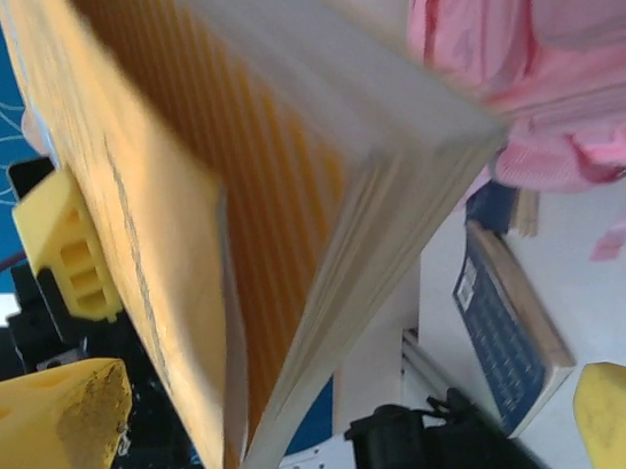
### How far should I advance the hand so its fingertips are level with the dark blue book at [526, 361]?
Approximately 23.5 centimetres.

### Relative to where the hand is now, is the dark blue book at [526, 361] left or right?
Right.

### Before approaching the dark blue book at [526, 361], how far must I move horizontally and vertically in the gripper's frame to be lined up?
15.9 centimetres to the right, 22.1 centimetres down.

